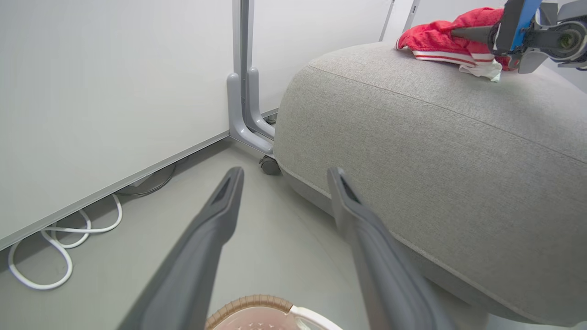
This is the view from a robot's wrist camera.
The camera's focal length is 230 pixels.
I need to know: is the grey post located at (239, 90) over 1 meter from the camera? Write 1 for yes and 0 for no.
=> 0
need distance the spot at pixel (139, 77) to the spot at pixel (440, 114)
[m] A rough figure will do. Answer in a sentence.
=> Measured in 3D, the distance from the spot at pixel (139, 77) to the spot at pixel (440, 114) is 0.50 meters.
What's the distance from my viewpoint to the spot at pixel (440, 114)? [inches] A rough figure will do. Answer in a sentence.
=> The distance between the lens and the spot at pixel (440, 114) is 11 inches.
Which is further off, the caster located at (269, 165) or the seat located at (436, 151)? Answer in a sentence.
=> For the caster located at (269, 165) versus the seat located at (436, 151), the deeper object is the caster.
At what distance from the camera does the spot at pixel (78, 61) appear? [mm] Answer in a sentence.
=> The spot at pixel (78, 61) appears at a camera distance of 320 millimeters.
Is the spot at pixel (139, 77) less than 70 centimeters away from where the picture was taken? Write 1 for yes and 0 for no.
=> 1
